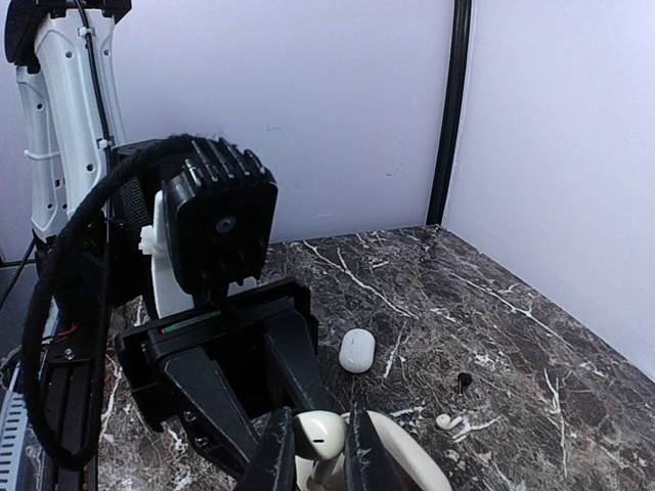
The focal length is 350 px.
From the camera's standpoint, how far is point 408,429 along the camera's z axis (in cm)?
31.7

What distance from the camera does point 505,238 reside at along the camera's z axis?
67.6cm

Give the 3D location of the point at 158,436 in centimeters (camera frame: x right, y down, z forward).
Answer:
(-15.5, 18.4, 28.3)

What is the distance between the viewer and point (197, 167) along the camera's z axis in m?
0.100

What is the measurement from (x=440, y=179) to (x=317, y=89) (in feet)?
1.250

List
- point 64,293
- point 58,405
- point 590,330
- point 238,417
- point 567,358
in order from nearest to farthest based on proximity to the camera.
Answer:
1. point 238,417
2. point 58,405
3. point 64,293
4. point 567,358
5. point 590,330

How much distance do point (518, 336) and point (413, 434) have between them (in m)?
0.251

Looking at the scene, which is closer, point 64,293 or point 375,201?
point 64,293

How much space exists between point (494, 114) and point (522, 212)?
0.219 metres

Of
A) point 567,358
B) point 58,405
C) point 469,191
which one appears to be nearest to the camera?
point 58,405

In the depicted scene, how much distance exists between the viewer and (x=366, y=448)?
0.234 feet

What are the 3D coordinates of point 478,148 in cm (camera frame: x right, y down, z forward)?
(36.1, -21.9, 71.2)

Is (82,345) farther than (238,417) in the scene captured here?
Yes

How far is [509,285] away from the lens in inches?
22.78

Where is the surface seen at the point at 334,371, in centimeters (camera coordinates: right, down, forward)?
(1.9, 14.5, 38.9)

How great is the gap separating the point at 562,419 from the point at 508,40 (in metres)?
0.691

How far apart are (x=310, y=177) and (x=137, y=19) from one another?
0.453 m

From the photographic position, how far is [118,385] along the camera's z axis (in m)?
0.330

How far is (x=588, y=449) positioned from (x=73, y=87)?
609mm

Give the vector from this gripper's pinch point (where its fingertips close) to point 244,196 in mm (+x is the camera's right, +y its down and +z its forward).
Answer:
(-23, -67, 11)

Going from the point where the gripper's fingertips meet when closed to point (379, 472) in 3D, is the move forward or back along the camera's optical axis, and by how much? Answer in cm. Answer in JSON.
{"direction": "back", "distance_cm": 3.1}

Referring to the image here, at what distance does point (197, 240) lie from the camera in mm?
108

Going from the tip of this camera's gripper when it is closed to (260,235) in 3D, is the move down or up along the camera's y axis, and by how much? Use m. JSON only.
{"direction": "up", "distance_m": 0.056}

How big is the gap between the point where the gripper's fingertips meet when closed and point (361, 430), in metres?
0.019

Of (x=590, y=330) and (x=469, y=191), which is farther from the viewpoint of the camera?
(x=469, y=191)

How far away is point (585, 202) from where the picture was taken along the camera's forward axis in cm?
48.4

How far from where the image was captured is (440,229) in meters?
0.791
